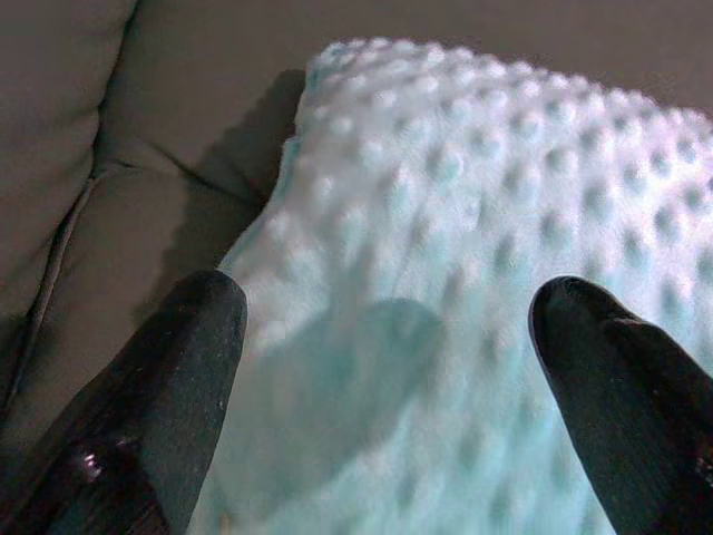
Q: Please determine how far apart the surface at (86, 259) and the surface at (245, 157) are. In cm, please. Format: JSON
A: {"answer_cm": 8.7}
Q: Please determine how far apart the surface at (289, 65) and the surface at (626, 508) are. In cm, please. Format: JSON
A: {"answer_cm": 24.9}
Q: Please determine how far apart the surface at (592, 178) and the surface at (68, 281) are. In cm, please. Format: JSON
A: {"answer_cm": 21.7}
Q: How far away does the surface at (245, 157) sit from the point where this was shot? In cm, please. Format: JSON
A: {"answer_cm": 22.8}
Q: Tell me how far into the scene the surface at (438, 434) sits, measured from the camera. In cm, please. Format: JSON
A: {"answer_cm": 12.8}
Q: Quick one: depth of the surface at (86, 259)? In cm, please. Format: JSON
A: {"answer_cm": 20.2}
